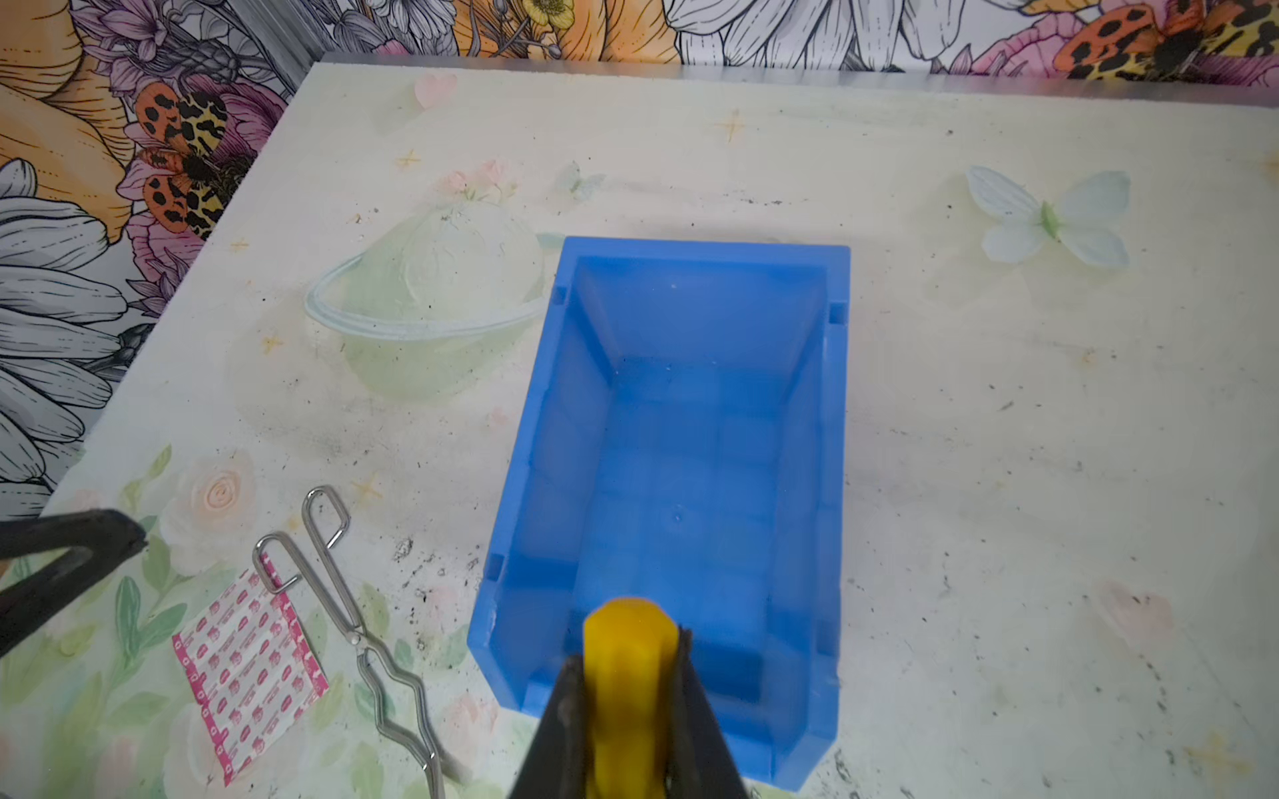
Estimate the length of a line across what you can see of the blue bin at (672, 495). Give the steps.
True size ≈ 15.2 cm
Opposite edges: (499, 507), (841, 518)
Apparent size = sqrt((841 - 499)^2 + (518 - 507)^2) = 342 px
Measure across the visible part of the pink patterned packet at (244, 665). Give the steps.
True size ≈ 11.5 cm
Opposite edges: (215, 600), (277, 737)
Apparent size = sqrt((277 - 215)^2 + (737 - 600)^2) = 150 px
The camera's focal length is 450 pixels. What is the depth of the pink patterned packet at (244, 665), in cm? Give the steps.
Distance = focal length * true size / apparent size = 450 * 11.5 / 150 = 34.5 cm
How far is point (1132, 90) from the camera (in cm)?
34.5
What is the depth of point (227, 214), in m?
0.497
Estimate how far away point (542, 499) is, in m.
0.236
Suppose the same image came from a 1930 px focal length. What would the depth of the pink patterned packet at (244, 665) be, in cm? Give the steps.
Distance = focal length * true size / apparent size = 1930 * 11.5 / 150 = 148.0 cm
